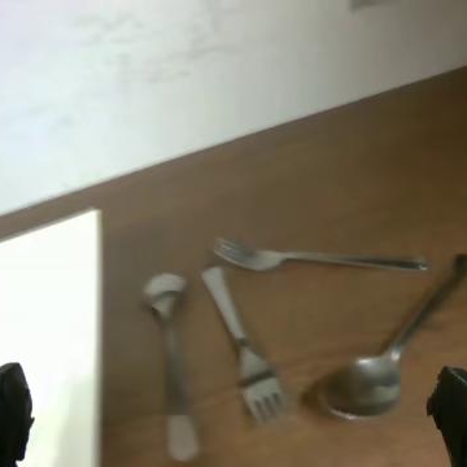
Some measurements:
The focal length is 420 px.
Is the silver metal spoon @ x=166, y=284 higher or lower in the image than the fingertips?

higher

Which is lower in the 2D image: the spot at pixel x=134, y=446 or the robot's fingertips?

the spot at pixel x=134, y=446

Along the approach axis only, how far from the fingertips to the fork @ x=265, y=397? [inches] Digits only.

5.6

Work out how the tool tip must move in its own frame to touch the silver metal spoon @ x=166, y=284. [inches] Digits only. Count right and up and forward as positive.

-2.5, -5.6, 10.8

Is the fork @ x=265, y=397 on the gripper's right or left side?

right

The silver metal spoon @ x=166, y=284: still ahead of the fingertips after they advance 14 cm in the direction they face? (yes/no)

yes

